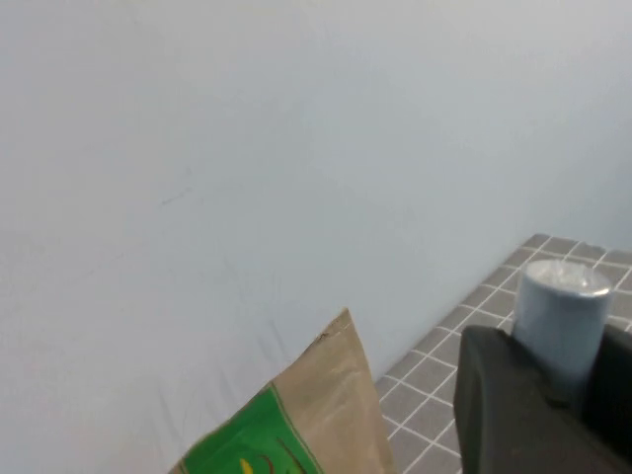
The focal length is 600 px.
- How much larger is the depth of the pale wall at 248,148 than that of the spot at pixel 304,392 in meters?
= 0.171
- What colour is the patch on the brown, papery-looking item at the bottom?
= Mostly green
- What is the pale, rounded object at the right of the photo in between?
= It is between the dark fingers of the gripper.
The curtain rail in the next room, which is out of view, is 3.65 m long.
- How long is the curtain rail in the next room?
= The curtain rail in the next room is 3.65 m long.
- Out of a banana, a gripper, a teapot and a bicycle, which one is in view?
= Gripper
